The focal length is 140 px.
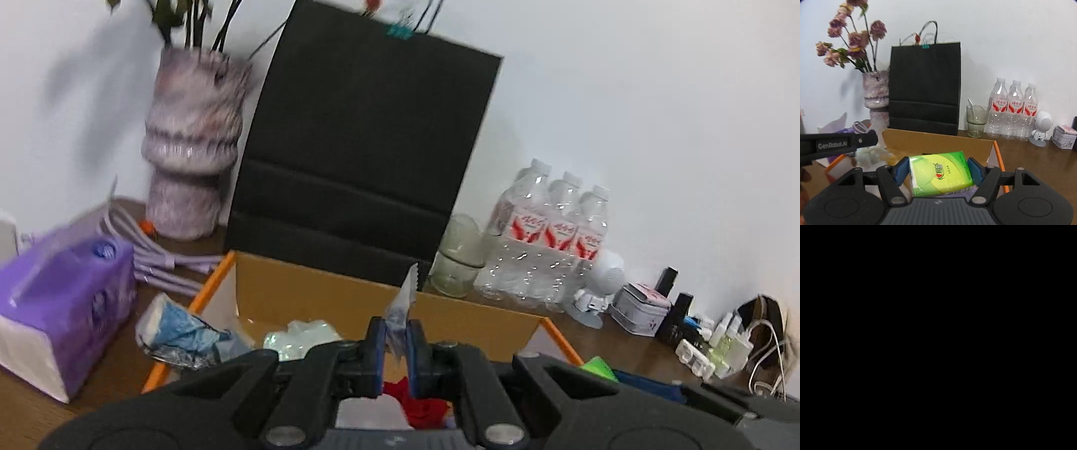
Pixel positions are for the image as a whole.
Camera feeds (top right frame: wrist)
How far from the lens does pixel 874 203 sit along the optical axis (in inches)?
1.81

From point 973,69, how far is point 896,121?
348mm

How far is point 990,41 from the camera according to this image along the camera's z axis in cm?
44.8

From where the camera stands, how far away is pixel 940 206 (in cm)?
4.9

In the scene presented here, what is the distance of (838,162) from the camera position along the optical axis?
22.2 centimetres

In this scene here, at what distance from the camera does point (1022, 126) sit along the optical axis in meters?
0.457

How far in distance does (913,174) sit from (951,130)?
355 millimetres

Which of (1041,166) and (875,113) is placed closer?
(1041,166)

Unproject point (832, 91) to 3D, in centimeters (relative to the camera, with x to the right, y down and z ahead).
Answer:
(-72.1, -16.2, 72.8)

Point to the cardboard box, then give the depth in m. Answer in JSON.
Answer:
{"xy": [938, 142], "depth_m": 0.360}

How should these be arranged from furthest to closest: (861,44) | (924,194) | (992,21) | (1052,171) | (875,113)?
(875,113) → (992,21) → (861,44) → (1052,171) → (924,194)

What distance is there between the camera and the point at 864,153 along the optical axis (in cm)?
21.9

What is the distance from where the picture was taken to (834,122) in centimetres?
30.4

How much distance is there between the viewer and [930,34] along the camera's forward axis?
496 mm

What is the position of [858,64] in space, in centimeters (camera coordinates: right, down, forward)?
(-32.2, -20.4, 47.2)

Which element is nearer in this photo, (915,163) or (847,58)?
(915,163)

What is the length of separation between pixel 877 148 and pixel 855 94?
599 mm

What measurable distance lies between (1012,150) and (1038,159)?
0.104 metres

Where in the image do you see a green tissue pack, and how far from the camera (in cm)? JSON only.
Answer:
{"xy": [940, 172], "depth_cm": 11.9}
